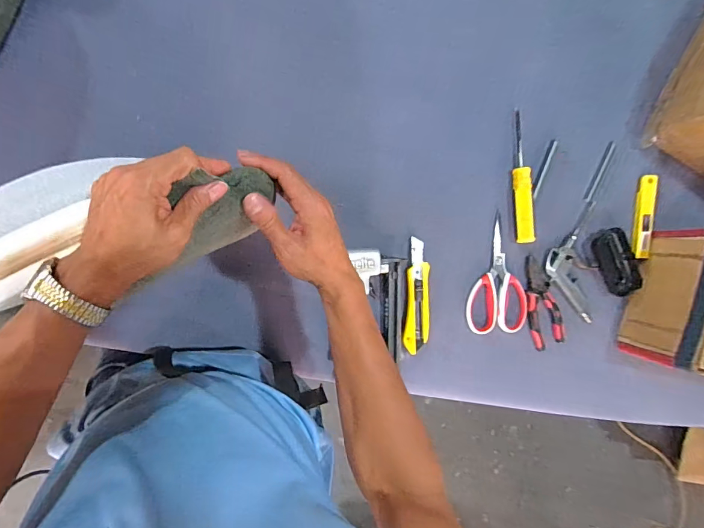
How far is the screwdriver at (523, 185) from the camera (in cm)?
61.0
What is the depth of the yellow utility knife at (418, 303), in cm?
62.0
